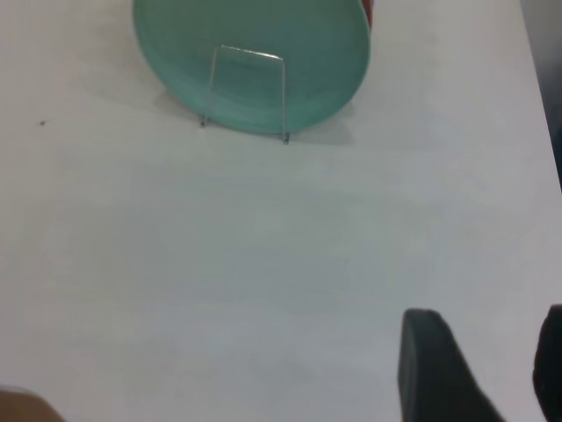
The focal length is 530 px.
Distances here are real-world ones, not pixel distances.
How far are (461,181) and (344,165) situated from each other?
11.8 centimetres

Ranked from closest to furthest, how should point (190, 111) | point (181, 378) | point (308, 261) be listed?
point (181, 378), point (308, 261), point (190, 111)

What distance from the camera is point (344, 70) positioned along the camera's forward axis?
494 millimetres

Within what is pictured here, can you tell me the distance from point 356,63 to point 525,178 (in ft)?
0.709

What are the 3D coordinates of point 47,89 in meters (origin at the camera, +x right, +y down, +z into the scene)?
(-0.230, -0.127, 0.542)

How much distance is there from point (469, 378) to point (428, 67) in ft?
1.888

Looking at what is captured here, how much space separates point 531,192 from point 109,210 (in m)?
0.409

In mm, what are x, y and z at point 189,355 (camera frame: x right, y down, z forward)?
(-68, 110, 420)

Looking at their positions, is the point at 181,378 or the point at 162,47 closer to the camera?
the point at 181,378

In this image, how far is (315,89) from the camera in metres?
0.518

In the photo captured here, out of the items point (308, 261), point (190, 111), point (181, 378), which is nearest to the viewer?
point (181, 378)

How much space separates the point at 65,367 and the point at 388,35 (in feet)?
1.631

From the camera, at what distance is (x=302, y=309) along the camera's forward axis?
1.474ft

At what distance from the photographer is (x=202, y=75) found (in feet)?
1.729

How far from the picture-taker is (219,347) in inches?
16.75

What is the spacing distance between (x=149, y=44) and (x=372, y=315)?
1.053 ft

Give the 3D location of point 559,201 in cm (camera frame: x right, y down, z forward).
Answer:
(28.2, -1.4, 53.6)

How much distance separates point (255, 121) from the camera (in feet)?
1.768

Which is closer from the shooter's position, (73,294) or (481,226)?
(73,294)

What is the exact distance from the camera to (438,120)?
1.891 feet

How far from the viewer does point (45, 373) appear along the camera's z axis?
0.403 metres

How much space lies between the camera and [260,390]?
41.2 centimetres

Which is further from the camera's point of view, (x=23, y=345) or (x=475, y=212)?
(x=475, y=212)
